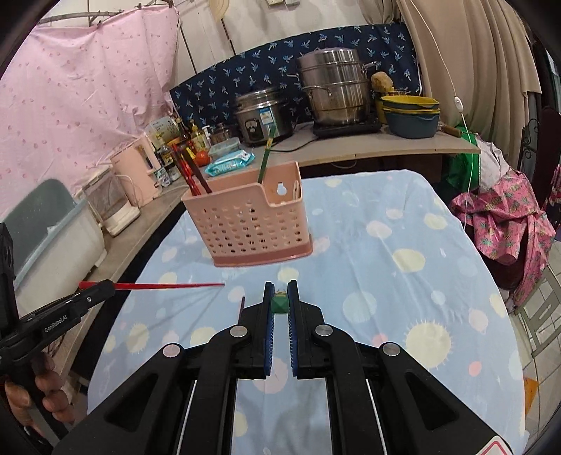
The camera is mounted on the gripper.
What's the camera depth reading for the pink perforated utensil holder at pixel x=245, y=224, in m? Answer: 0.327
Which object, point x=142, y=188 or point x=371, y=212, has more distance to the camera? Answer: point x=142, y=188
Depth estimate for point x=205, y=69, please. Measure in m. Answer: 1.002
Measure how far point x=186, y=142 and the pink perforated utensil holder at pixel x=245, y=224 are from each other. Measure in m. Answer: 0.968
